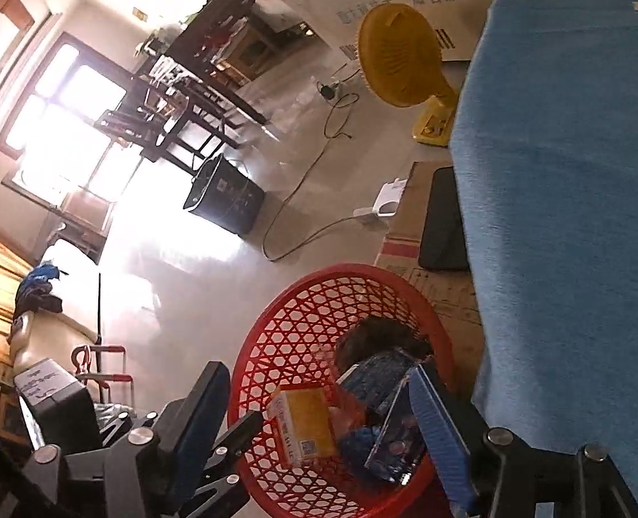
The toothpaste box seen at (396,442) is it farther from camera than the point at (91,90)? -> no
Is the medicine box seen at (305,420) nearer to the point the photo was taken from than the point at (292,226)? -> yes
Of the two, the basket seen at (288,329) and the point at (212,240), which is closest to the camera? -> The nearer one is the basket seen at (288,329).
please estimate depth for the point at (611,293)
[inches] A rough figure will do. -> Roughly 5 inches.
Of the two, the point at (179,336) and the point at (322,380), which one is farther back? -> The point at (179,336), it's more distant.
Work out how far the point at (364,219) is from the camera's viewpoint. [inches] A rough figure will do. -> Around 43 inches.
